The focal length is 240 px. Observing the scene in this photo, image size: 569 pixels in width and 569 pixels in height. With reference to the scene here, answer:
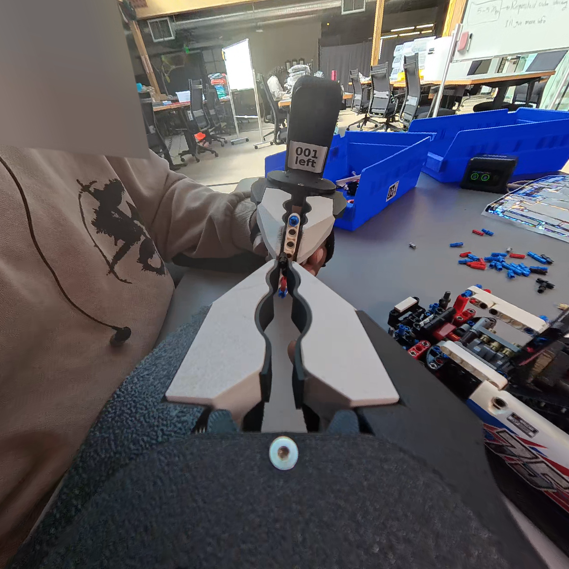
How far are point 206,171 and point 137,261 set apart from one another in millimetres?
3769

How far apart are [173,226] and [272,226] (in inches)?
9.55

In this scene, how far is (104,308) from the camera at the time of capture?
227 mm

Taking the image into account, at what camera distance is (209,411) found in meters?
0.062

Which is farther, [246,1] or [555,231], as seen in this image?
[246,1]

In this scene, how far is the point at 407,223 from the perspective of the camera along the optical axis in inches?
16.49

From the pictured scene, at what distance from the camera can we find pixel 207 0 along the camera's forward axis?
15.461 feet

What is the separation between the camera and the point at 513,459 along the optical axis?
14.5 cm

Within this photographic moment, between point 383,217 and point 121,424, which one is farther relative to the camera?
point 383,217

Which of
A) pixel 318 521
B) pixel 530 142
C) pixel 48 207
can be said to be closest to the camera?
pixel 318 521

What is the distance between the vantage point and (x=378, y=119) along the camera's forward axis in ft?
14.790

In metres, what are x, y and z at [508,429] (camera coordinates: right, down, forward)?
(0.132, 0.085, 0.141)

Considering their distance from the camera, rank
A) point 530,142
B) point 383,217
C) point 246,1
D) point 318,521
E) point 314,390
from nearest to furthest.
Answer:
1. point 318,521
2. point 314,390
3. point 383,217
4. point 530,142
5. point 246,1

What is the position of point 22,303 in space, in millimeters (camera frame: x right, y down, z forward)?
(-183, 13, 169)

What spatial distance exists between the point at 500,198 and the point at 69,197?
661 millimetres

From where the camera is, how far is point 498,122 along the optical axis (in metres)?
0.636

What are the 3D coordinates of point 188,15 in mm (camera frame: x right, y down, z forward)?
(-1993, -5561, 4985)

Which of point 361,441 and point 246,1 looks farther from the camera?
point 246,1

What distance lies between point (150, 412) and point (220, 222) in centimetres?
29.0

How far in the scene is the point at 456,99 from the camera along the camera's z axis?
293.2 cm

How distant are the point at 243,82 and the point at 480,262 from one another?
5145 mm

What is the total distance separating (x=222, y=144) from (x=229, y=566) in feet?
17.913

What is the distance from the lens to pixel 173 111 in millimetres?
4121
